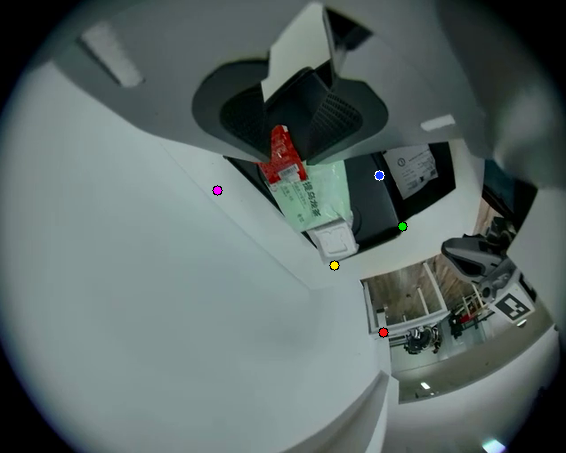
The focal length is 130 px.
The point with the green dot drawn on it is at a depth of 9.8 in.
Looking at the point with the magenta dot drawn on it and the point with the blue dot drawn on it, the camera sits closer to the point with the blue dot drawn on it.
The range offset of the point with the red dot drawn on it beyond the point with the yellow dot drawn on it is 31.2 in.
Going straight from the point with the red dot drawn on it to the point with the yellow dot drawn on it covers 71.9 in.
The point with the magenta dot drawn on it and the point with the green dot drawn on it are 16.9 in apart.
